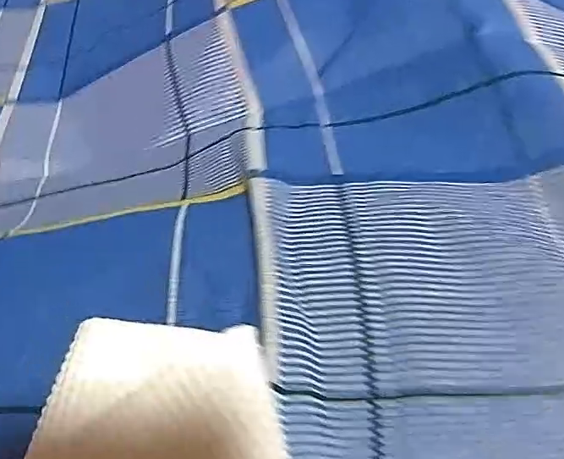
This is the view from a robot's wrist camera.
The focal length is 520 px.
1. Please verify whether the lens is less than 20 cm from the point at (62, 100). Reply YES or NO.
NO
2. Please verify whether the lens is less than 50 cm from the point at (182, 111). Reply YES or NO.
YES
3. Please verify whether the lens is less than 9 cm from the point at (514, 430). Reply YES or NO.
NO
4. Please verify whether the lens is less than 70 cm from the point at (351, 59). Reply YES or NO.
YES
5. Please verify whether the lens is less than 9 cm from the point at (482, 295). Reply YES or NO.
NO
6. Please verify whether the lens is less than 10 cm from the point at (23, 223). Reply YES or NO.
NO
